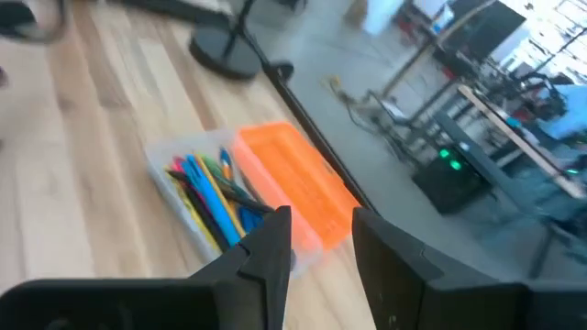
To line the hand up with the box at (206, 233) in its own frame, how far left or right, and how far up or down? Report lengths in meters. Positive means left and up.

(0.104, -0.122)

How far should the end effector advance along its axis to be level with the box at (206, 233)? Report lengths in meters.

0.178

